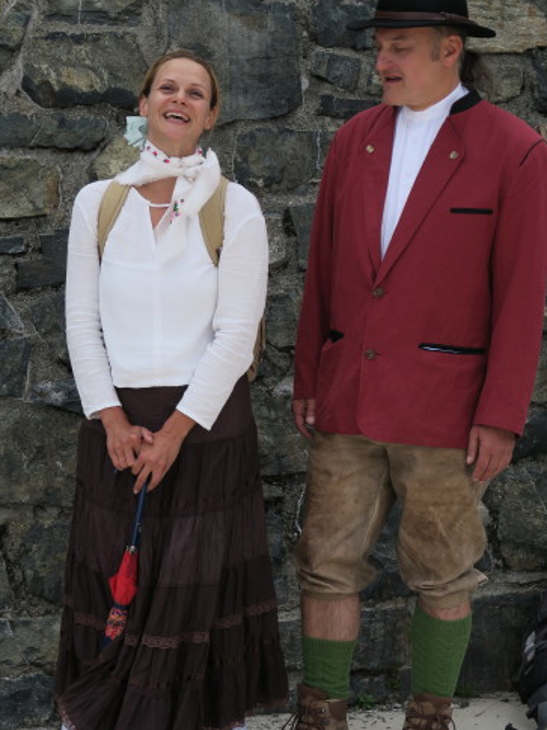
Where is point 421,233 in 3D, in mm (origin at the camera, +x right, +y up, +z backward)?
(300, 268, -2929)

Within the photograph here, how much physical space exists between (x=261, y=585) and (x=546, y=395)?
1.11 m

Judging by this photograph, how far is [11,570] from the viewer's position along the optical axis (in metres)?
3.44

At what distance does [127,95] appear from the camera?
338cm

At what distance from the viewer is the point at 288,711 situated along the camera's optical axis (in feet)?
12.0

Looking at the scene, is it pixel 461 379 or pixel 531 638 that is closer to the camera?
pixel 461 379

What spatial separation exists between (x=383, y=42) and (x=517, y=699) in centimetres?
175

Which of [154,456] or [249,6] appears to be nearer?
[154,456]

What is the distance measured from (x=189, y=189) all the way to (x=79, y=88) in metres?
0.61

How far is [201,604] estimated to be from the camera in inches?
114

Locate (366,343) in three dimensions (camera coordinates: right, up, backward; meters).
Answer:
(0.19, 0.05, -2.98)

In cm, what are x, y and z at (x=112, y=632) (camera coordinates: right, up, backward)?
(-32, -53, -288)

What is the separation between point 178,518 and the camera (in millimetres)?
2909

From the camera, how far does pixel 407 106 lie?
300 cm

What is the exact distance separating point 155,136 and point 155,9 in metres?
0.61

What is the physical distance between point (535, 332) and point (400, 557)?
1.88 feet

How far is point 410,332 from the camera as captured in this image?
2950 mm

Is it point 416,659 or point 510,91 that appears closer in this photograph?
point 416,659

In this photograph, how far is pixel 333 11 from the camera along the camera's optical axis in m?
3.53

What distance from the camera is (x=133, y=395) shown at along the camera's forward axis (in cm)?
292

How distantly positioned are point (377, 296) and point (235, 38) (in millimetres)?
869
